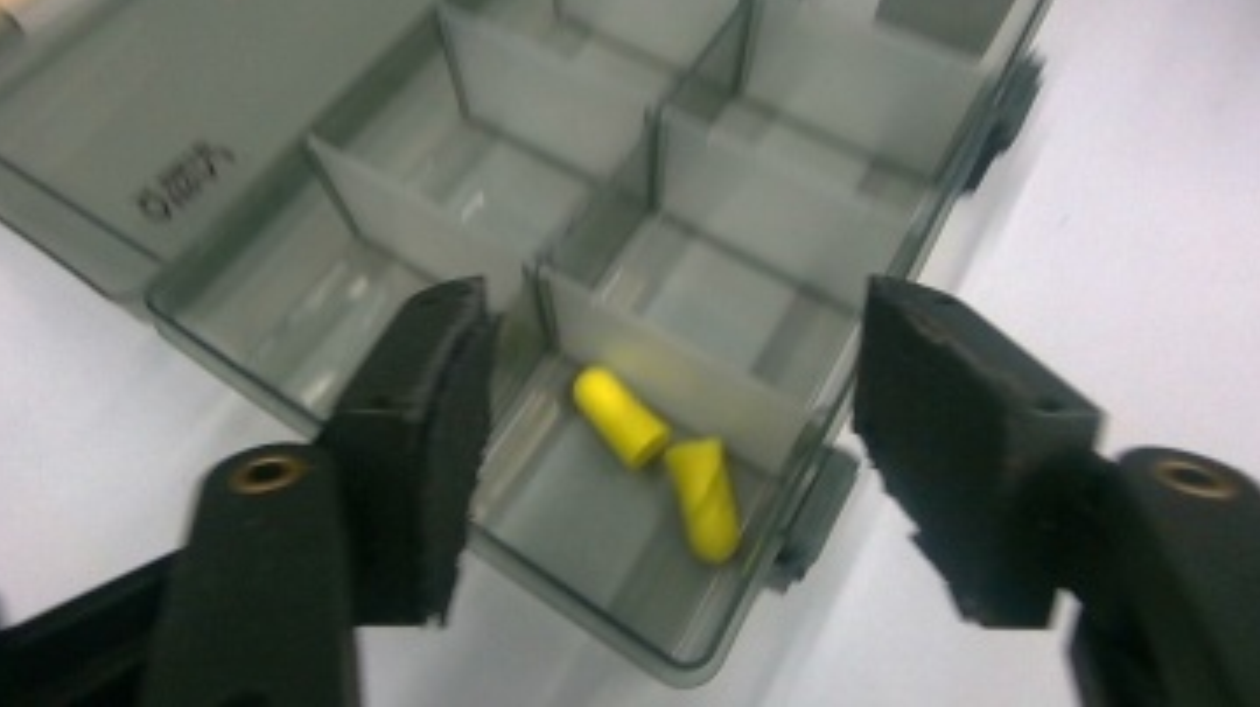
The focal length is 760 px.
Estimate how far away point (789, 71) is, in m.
0.207
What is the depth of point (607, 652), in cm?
16.0
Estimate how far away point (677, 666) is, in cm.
12.2
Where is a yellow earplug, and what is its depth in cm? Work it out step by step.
Location: (638, 435)
Edge pixels: (587, 373), (653, 454)
Size in the image = √((653 − 587)² + (454 − 373)²) = 104 px
Actual size ≈ 2.4 cm
Depth = focal length × actual size ÷ size in the image = 760 × 2.4 ÷ 104 = 17.5 cm
